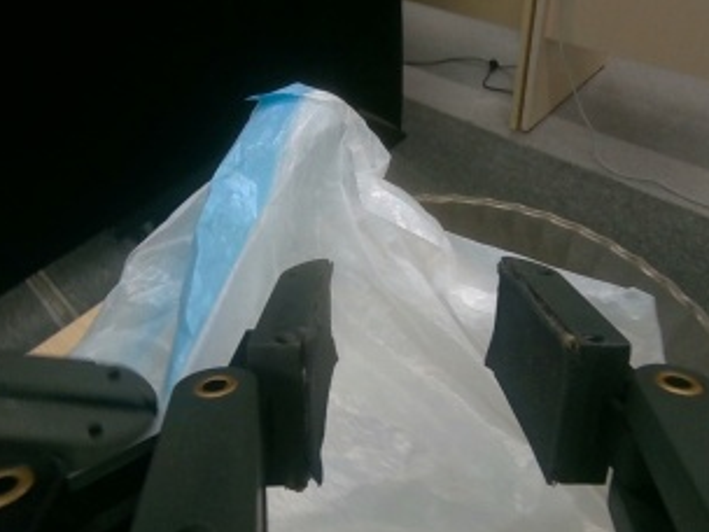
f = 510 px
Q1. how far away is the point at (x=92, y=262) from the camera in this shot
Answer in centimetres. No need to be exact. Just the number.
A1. 146

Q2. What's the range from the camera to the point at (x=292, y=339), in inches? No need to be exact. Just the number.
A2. 3

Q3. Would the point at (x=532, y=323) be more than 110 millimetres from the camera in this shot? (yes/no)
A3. No.

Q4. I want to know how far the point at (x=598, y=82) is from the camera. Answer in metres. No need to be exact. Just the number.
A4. 1.82

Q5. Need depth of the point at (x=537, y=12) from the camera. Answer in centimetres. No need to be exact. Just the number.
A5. 139

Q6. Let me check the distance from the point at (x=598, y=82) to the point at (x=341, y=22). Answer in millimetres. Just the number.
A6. 1060

